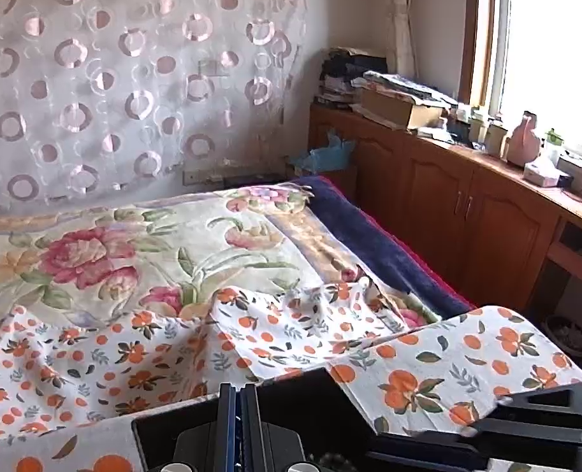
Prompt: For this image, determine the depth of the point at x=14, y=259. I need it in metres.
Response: Around 0.873 metres.

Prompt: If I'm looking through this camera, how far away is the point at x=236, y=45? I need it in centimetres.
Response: Estimated at 184.1 centimetres.

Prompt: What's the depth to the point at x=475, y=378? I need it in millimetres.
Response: It's roughly 322 millimetres from the lens.

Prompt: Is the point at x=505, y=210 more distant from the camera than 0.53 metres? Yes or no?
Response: yes

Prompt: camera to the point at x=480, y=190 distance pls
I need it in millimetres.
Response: The point at x=480, y=190 sits about 1371 millimetres away.

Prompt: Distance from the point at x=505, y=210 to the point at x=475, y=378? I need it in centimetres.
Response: The distance is about 115.7 centimetres.

